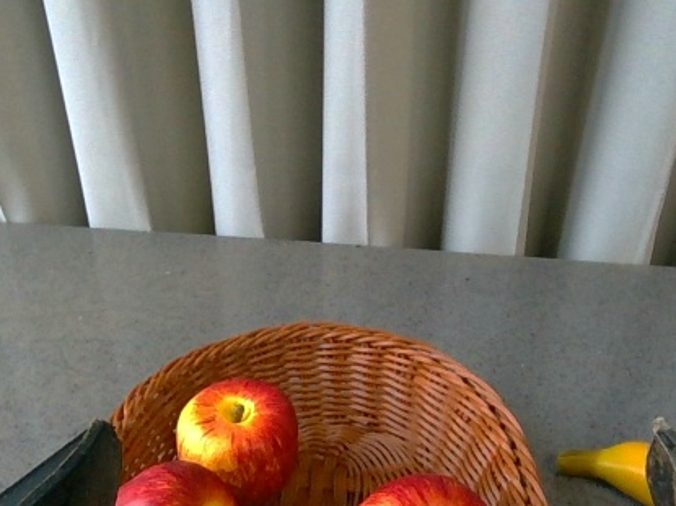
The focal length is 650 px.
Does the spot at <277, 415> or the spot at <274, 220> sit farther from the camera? The spot at <274, 220>
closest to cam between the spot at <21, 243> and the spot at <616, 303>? The spot at <616, 303>
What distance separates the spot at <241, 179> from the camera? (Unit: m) 0.684 meters
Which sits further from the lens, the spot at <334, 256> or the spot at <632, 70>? The spot at <334, 256>
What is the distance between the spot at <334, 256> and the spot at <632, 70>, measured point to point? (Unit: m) 0.322 meters
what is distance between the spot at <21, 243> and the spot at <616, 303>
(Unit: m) 0.620 meters
